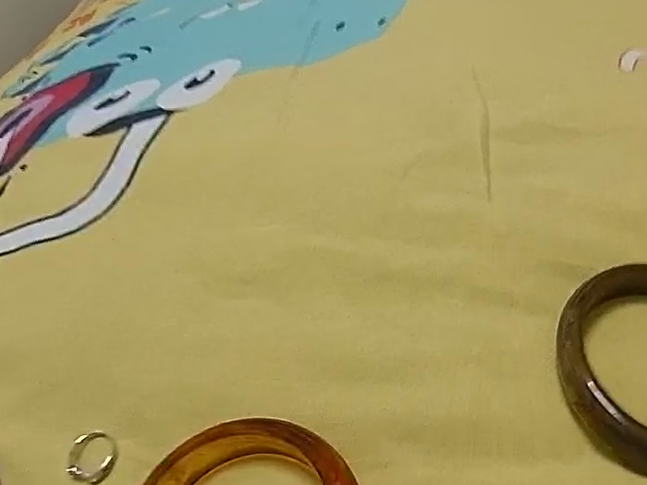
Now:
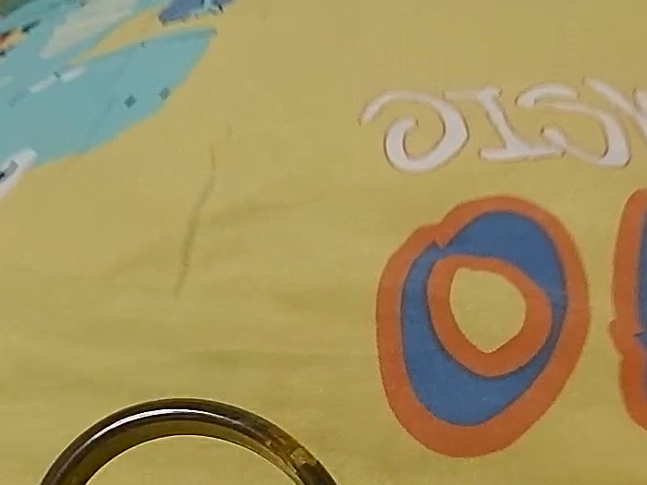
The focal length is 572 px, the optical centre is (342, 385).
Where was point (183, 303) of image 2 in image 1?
[498, 207]
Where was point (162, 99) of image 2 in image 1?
[380, 26]
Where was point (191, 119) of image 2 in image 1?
[429, 45]
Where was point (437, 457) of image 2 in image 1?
out of view
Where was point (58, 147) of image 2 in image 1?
[266, 59]
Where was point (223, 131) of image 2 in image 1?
[473, 58]
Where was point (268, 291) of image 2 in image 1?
[594, 207]
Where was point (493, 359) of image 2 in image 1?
out of view
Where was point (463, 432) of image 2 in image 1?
out of view
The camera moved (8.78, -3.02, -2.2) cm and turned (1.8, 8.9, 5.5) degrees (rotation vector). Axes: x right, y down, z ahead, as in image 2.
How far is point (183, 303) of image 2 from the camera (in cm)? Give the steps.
In image 1: (498, 207)
Lens distortion: too large to triangulate
Depth ~ 23.5 cm
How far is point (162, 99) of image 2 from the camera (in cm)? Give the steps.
In image 1: (380, 26)
Lens distortion: too large to triangulate
Depth ~ 39.0 cm
